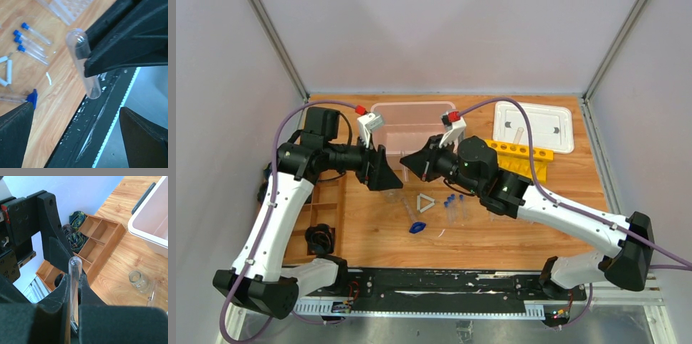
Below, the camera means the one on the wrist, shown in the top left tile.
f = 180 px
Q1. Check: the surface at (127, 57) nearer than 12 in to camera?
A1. Yes.

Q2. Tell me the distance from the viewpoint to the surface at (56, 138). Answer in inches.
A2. About 17.3 in.

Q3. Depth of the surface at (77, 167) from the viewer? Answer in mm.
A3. About 456 mm.

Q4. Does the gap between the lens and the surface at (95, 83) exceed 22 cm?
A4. No.

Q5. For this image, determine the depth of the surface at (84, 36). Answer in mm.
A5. About 100 mm.

